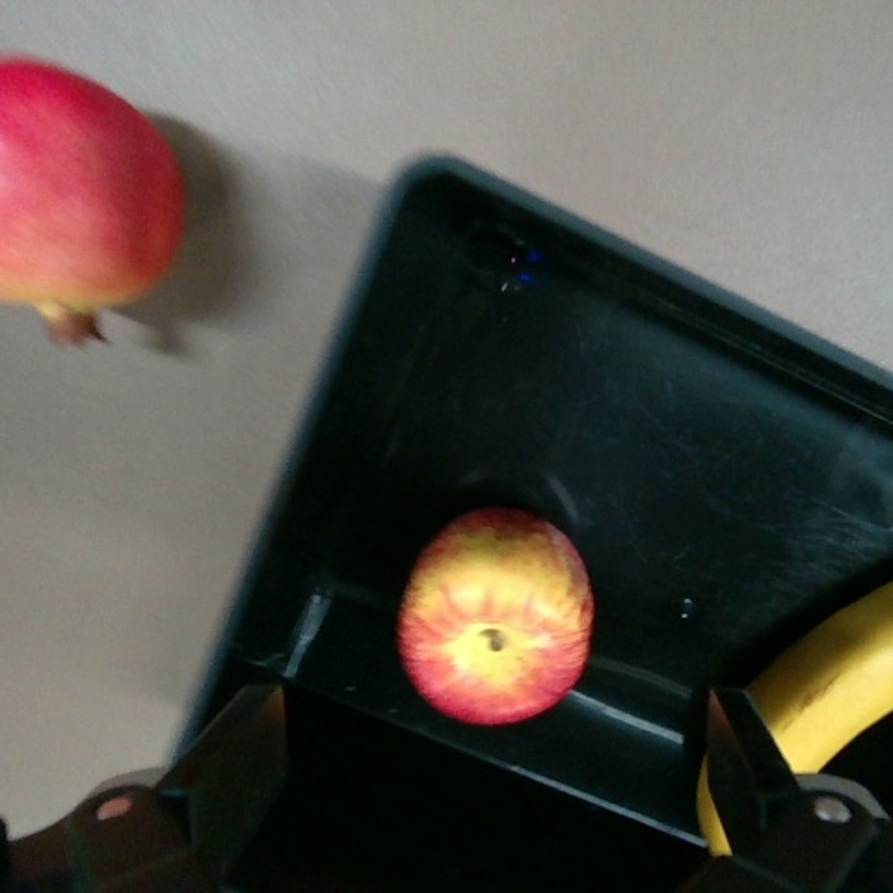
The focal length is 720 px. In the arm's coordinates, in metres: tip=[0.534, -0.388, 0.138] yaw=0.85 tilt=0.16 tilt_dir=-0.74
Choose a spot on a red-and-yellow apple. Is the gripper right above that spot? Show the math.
Red-and-yellow apple: pixel (497, 614)
Going straight down, the gripper lands at: (511, 581)
Offset right in the picture ≈ -0.005 m
Offset up in the picture ≈ -0.011 m
Picture right, in the arm's axes = (cos(yaw), sin(yaw)) = (cos(0.85), sin(0.85)) = (0.660, 0.751)
Picture up, in the arm's axes = (-sin(yaw), cos(yaw)) = (-0.751, 0.660)
Move = offset right · picture right + offset up · picture up = -0.005 · (0.660, 0.751) + (-0.011) · (-0.751, 0.660) = (0.005, -0.011) m
Goal = tip + move = (0.534, -0.388) + (0.005, -0.011) = (0.539, -0.399) m
Length of the move = √(0.005² + (-0.011)²) = 0.012 m
Lined up (within 0.02 m)? 0.012 < 0.02, so yes
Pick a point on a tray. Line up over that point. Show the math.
Tray: pixel (685, 447)
Going straight down, the gripper lands at: (511, 581)
Offset right in the picture ≈ 0.069 m
Offset up in the picture ≈ 0.030 m
Picture right, in the arm's axes = (cos(yaw), sin(yaw)) = (cos(0.85), sin(0.85)) = (0.660, 0.751)
Picture up, in the arm's axes = (-sin(yaw), cos(yaw)) = (-0.751, 0.660)
Move = offset right · picture right + offset up · picture up = 0.069 · (0.660, 0.751) + 0.030 · (-0.751, 0.660) = (0.023, 0.072) m
Goal = tip + move = (0.534, -0.388) + (0.023, 0.072) = (0.557, -0.316) m
Length of the move = √(0.023² + 0.072²) = 0.076 m
Already lined up (within 0.02 m)? 0.076 ≥ 0.02, so no
